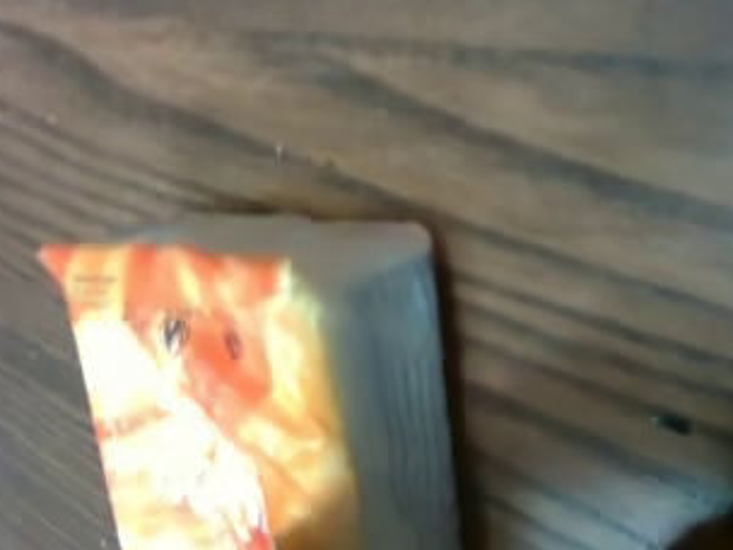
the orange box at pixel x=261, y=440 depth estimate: 9 cm
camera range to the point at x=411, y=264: 9 cm
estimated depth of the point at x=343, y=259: 9 cm
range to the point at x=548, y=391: 9 cm
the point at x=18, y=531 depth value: 22 cm
